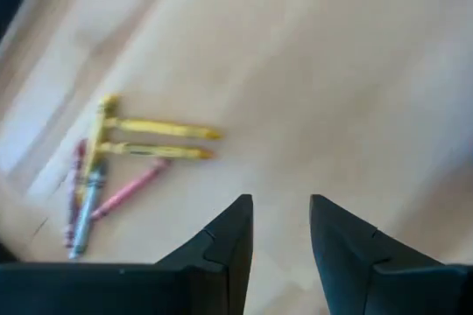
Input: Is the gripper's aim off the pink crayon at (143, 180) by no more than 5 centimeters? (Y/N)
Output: N
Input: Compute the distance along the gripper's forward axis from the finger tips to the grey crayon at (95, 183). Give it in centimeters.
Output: I'd say 10.8 centimeters.
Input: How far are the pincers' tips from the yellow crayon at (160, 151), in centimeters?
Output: Distance is 13.6 centimeters.
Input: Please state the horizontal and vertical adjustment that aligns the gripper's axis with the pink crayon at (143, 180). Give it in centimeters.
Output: Go 10.1 centimeters to the left and 3.5 centimeters down.
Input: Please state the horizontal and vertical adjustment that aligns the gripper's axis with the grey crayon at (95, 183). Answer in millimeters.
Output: To center the grey crayon at (95, 183) on the tool axis, the gripper moves 140 millimeters to the left and 39 millimeters down.
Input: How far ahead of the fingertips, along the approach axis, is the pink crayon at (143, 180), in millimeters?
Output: That'd be 106 millimeters.
